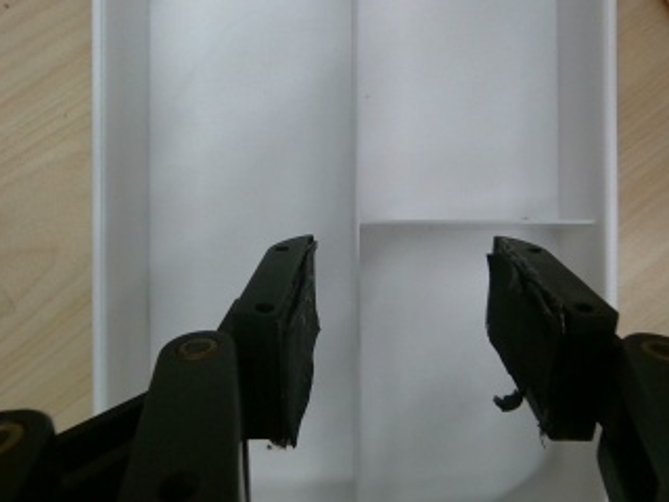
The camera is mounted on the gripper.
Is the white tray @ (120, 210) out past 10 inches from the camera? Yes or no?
No
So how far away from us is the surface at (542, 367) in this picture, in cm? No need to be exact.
8 centimeters
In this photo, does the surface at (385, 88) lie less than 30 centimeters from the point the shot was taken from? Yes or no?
Yes
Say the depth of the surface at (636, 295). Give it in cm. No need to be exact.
16 centimeters
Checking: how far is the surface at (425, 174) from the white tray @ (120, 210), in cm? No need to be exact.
11 centimeters
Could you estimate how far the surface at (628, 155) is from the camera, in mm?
161 millimeters
